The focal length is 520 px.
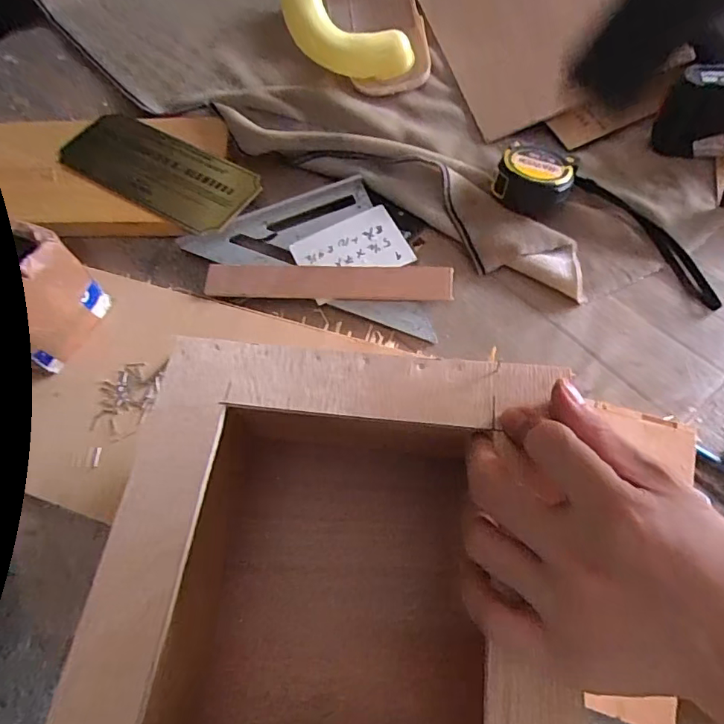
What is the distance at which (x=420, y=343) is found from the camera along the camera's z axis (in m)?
0.42

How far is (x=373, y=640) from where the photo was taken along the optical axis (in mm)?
319

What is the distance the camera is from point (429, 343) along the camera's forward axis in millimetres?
422

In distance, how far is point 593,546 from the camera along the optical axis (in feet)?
0.61

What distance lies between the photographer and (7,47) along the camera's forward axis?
68.1 cm

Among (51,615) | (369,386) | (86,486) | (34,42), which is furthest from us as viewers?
(34,42)

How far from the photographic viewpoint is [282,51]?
619mm

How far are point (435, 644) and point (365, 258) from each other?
30.2 centimetres

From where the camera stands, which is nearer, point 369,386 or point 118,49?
point 369,386

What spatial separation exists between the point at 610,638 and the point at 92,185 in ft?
1.83

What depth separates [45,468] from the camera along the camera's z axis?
0.40 m

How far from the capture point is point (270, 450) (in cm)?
35.9

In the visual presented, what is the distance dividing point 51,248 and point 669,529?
427mm

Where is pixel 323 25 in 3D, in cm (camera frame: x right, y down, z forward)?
(-3.8, -33.7, 52.0)

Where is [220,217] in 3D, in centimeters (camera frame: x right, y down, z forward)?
(-13.1, -13.3, 47.9)

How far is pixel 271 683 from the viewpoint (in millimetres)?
308

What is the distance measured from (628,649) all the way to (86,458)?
0.37 m

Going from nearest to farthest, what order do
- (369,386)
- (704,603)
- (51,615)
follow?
(704,603)
(369,386)
(51,615)

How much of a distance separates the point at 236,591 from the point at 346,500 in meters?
0.09

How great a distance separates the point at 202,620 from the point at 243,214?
13.29 inches

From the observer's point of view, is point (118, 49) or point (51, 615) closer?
point (51, 615)

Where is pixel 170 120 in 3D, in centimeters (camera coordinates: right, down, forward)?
(-20.7, -26.1, 55.9)

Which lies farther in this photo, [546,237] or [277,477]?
[546,237]
